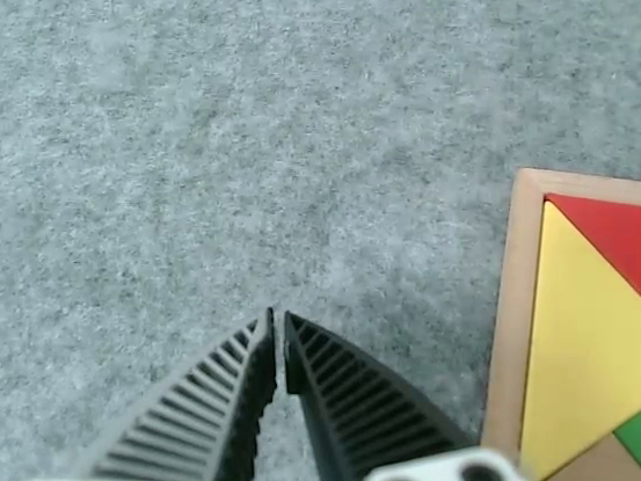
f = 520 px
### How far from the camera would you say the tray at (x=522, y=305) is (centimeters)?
It's 17.1 cm away.

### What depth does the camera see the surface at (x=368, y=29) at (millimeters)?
Roughly 242 mm.

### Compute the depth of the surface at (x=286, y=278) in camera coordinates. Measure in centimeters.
19.9 cm.

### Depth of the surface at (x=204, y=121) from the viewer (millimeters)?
I'd say 235 mm.

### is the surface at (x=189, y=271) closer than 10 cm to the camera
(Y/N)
N

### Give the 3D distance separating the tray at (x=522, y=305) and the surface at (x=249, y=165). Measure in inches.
4.8 in or so.

